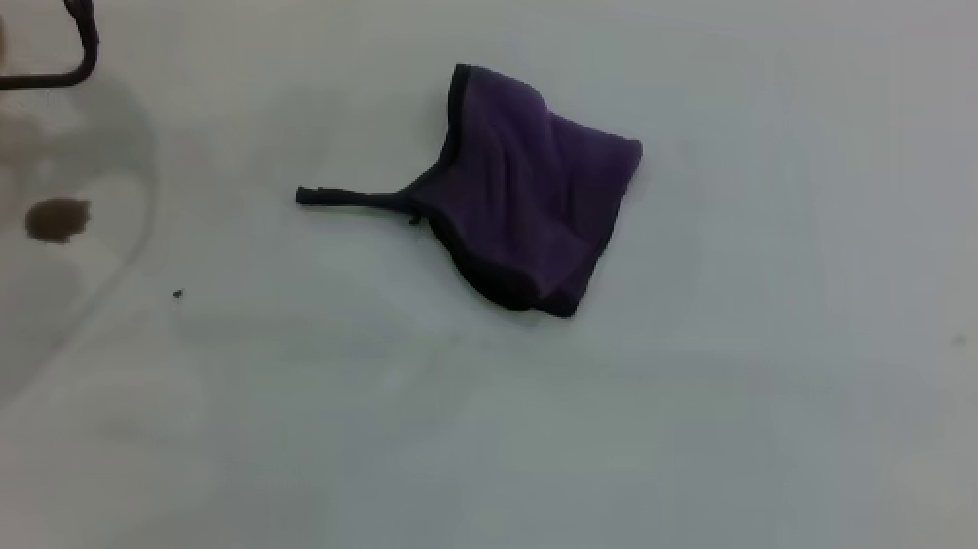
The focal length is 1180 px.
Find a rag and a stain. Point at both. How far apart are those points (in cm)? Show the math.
Rag: at (530, 193), depth ≈ 61.0 cm
Stain: at (61, 217), depth ≈ 61.7 cm
Offset across the image ≈ 24.3 cm
Depth offset = 61.7 − 61.0 = 0.7 cm
Straight-line distance = √(offset across the image² + depth offset²) = √(24.3² + 0.7²) = 24.3 cm
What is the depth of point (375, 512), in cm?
52.6
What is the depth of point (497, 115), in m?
0.619
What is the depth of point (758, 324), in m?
0.578
